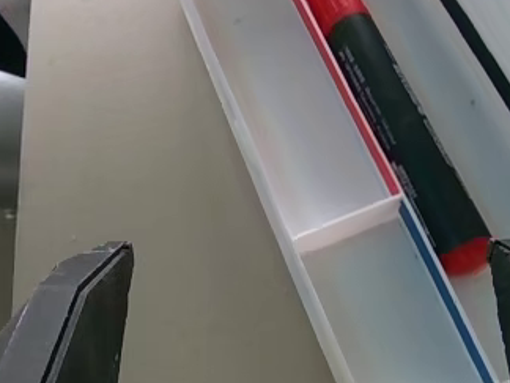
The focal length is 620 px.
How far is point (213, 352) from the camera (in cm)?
18.8
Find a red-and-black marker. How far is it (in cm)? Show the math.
Location: (432, 182)
Edge pixels: (372, 127), (418, 103)
Span in pixels = sqrt((418 - 372)**2 + (127 - 103)**2) = 52 px
Real span ~ 1.6 cm
Depth = focal length * real span / span in pixels = 620 * 1.6 / 52 = 19.1 cm
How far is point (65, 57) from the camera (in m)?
0.232
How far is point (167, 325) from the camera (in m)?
0.192
